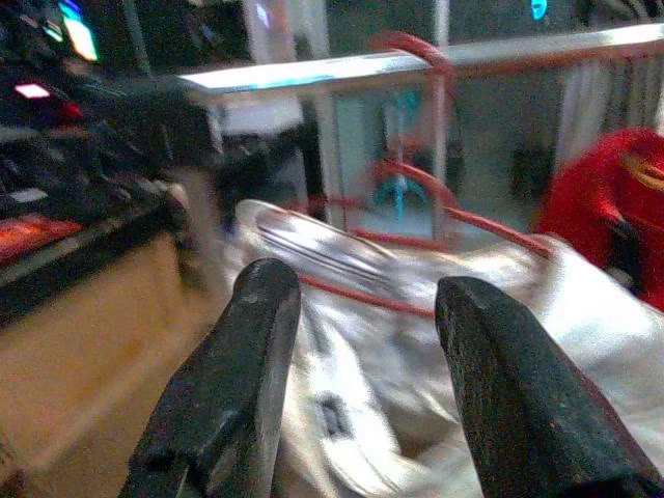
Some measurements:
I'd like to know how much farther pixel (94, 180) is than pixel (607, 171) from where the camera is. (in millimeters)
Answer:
About 470 mm.
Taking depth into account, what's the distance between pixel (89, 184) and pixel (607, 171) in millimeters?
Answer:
About 880 mm.
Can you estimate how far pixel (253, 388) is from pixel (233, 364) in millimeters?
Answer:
About 5 mm.
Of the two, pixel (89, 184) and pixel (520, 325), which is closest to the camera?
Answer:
Pixel (520, 325).
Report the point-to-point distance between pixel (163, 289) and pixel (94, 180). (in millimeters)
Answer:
About 264 mm.
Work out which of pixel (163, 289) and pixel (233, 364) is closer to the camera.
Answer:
Pixel (233, 364).
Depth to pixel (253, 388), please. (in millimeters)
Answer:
About 60 mm.
